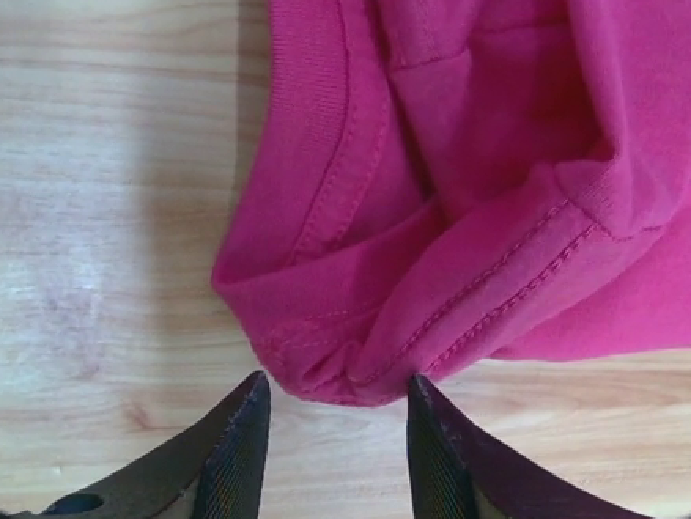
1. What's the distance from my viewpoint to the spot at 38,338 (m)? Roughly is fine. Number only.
0.15
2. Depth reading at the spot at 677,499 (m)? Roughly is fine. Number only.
0.22
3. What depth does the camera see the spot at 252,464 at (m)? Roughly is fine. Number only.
0.12
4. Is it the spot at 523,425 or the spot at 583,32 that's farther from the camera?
spot at 523,425
